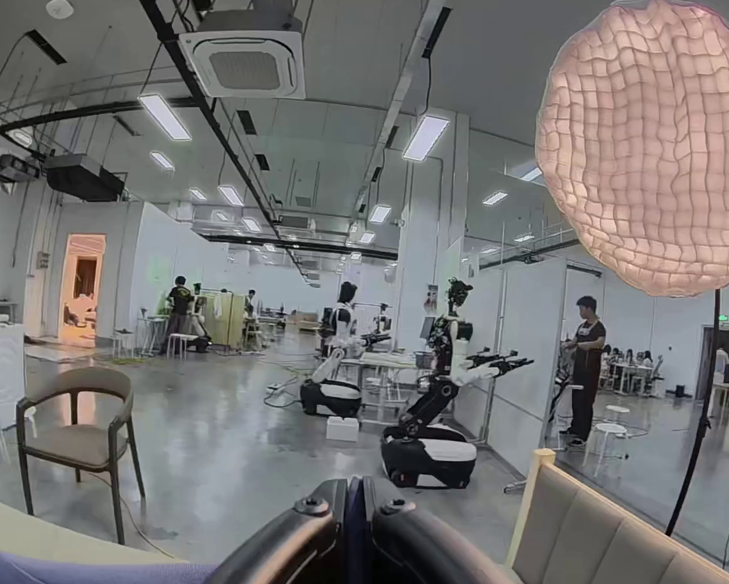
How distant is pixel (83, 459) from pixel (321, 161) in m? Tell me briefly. About 8.04 m apart.
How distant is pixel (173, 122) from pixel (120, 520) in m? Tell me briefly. About 4.44 m apart.
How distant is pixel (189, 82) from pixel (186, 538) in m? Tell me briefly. About 4.29 m apart.
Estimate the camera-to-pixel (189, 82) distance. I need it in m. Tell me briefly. Somewhere near 3.34 m.
